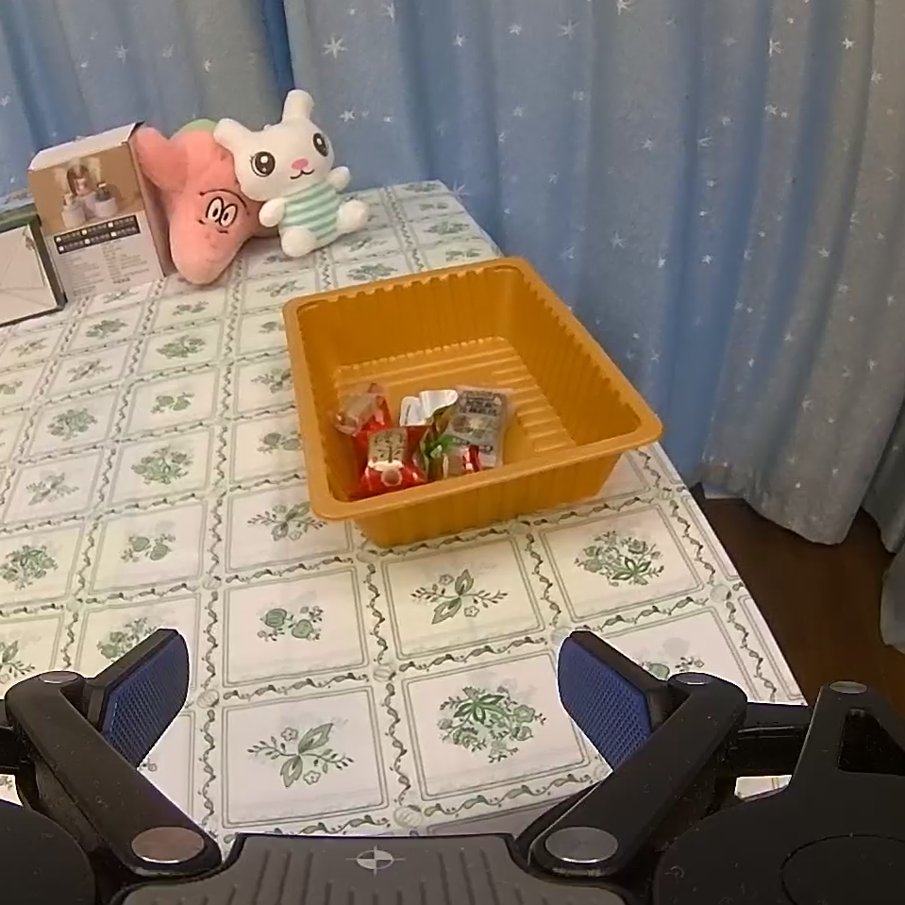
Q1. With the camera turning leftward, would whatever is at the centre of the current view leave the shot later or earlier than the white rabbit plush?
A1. Earlier

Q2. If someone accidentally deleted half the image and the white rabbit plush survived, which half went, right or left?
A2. Right

